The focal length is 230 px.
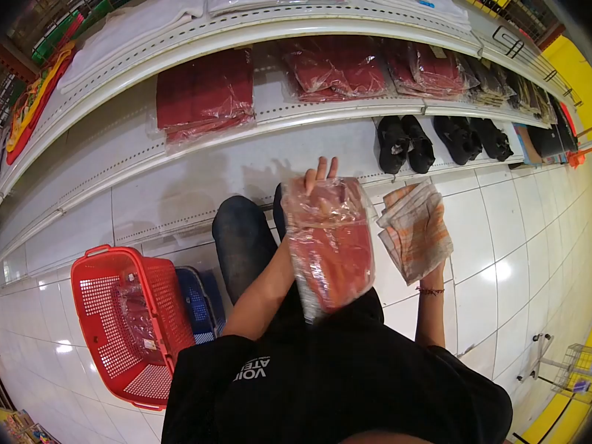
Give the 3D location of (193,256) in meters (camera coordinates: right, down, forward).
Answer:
(-0.395, 0.133, 0.817)

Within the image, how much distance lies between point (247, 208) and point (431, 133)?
73.0 centimetres

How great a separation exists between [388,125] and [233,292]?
0.716 metres

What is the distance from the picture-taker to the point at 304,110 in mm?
412

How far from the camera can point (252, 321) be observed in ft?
1.156

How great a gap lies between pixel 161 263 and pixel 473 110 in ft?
3.138

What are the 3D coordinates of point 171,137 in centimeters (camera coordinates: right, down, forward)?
(-23.7, -16.4, 37.0)

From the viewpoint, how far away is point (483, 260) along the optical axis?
2.818 feet

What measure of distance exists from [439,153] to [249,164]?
693 millimetres

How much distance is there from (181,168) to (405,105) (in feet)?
2.231

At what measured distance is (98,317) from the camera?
1.353 feet

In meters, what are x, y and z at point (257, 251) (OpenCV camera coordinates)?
(-0.088, 0.068, 0.510)

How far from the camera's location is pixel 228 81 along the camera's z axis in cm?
35.4

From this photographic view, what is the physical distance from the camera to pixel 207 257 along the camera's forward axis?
32.34 inches

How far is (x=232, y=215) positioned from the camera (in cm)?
54.3

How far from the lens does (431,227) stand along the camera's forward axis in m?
0.394

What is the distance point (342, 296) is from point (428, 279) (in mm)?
189

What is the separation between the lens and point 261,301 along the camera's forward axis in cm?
36.7
